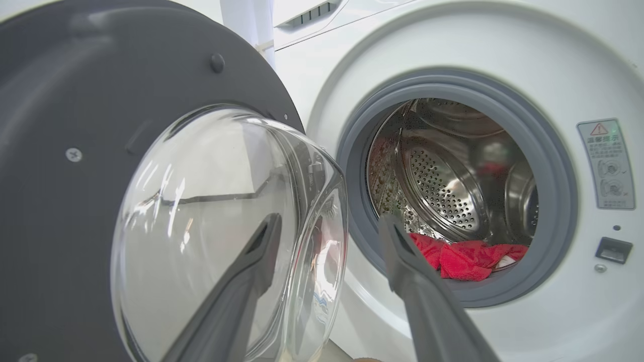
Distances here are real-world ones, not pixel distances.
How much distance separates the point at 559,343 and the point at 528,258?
4.13 inches

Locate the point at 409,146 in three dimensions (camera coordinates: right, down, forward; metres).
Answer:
(0.259, -0.159, 0.724)

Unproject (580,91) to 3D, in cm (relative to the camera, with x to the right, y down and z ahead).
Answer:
(22.2, -9.3, 20.0)

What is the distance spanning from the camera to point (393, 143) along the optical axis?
0.713 metres

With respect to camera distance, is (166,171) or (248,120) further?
(248,120)

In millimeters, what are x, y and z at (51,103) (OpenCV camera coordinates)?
(-131, -47, 114)

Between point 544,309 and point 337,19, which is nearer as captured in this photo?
point 544,309

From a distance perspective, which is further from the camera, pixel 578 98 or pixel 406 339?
pixel 406 339

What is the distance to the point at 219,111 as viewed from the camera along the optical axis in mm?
220

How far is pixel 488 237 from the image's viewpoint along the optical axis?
626 mm

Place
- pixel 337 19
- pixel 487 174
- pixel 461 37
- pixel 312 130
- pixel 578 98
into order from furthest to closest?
1. pixel 487 174
2. pixel 312 130
3. pixel 337 19
4. pixel 461 37
5. pixel 578 98

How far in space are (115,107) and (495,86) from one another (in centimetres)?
32.2

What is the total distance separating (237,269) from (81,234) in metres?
0.113

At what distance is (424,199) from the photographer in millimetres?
740

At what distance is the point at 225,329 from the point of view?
61 millimetres

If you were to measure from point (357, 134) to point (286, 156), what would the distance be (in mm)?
163

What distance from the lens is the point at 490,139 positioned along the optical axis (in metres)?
0.561

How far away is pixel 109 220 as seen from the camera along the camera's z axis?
0.461ft

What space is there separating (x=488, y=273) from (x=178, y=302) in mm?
397

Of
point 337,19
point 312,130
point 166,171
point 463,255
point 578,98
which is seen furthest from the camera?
point 312,130

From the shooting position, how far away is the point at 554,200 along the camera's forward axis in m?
0.235

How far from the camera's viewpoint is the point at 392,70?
319 mm

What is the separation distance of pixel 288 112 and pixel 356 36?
0.136m
